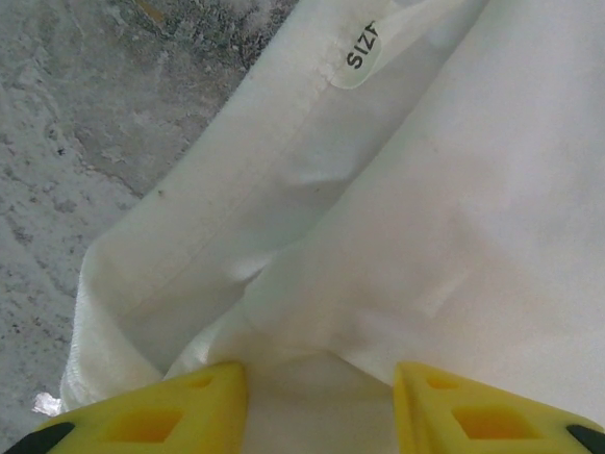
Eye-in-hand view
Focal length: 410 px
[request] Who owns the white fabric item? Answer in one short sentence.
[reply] The photo doesn't show who owns it, so I can't tell.
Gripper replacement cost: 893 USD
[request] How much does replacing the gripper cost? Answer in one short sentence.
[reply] Replacing the gripper costs 893 USD.
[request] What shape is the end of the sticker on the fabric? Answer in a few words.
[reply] Rounded, like a curve
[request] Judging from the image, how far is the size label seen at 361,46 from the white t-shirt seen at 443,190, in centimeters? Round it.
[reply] Roughly 4cm in a straight line.
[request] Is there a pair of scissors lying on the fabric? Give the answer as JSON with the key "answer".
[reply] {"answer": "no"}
